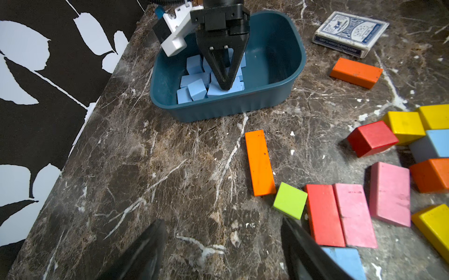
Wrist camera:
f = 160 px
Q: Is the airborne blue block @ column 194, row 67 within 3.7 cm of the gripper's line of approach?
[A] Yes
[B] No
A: [B] No
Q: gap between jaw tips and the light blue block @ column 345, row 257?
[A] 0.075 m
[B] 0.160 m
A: [B] 0.160 m
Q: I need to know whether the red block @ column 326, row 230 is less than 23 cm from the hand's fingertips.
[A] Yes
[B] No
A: [A] Yes
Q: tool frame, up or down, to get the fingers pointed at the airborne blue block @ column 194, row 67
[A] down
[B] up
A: [B] up
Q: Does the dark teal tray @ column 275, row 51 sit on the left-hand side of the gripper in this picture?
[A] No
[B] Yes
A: [A] No
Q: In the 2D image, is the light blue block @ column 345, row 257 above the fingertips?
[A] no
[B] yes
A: [A] no
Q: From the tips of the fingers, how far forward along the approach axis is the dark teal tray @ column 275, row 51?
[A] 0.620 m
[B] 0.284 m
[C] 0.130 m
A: [B] 0.284 m
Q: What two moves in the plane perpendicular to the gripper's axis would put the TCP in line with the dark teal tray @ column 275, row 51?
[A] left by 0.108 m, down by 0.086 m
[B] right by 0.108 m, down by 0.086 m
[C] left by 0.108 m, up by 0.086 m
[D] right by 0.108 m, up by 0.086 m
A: [D] right by 0.108 m, up by 0.086 m
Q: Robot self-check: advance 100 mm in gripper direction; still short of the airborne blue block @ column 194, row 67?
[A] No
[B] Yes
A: [B] Yes
